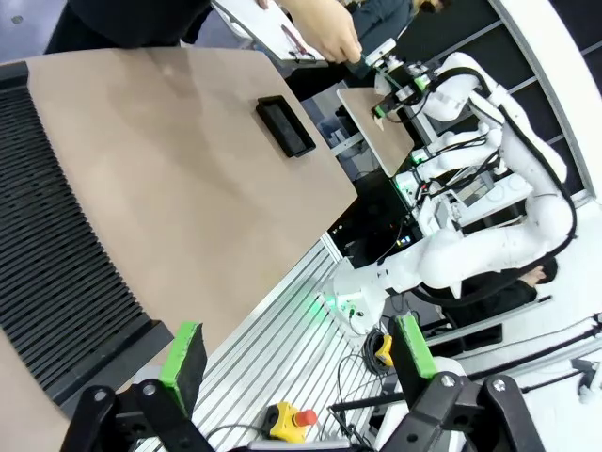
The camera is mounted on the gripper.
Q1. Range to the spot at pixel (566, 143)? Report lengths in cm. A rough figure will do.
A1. Around 351 centimeters.

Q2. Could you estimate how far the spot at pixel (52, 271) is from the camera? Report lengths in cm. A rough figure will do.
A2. Looks like 33 centimeters.

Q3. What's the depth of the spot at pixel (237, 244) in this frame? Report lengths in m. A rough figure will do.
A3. Roughly 0.63 meters from the viewpoint.

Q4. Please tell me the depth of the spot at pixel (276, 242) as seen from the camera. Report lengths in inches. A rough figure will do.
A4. Estimated at 28 inches.

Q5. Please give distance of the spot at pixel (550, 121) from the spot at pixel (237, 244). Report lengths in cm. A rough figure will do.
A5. The distance is about 475 centimeters.

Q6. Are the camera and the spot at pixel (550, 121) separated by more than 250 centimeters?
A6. Yes.

